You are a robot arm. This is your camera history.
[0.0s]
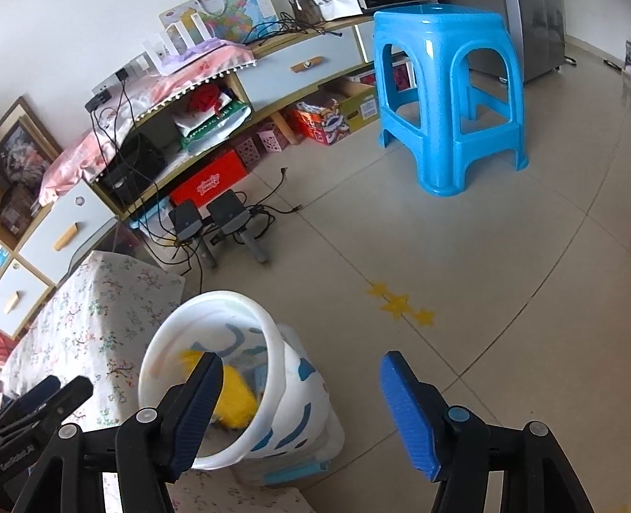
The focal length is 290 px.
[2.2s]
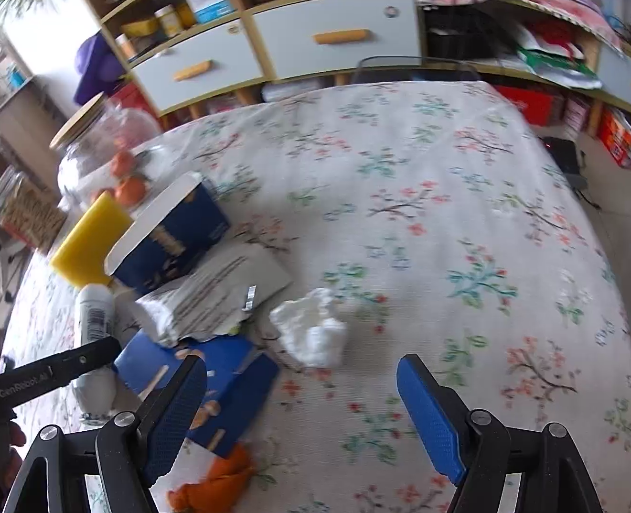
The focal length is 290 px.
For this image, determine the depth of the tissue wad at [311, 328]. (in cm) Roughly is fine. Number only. 15
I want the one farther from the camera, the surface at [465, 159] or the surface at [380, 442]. surface at [465, 159]
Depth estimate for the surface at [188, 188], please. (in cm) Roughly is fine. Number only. 19
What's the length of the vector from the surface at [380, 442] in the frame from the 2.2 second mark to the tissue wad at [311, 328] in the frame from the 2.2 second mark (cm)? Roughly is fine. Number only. 7
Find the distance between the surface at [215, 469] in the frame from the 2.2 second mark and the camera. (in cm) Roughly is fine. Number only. 12
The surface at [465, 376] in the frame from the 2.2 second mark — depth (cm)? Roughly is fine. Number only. 14
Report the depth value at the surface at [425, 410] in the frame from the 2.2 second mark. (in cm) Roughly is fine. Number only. 8
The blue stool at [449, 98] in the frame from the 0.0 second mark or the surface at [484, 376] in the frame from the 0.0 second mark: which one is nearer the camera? surface at [484, 376] in the frame from the 0.0 second mark
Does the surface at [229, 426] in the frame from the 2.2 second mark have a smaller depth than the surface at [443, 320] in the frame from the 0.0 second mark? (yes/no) Yes.
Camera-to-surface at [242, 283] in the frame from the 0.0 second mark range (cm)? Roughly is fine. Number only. 73
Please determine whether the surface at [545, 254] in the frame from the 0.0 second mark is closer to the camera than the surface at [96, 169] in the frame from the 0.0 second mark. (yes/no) Yes.
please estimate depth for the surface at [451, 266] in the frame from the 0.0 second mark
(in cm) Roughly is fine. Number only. 58
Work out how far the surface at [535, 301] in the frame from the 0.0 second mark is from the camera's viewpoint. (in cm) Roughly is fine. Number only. 47
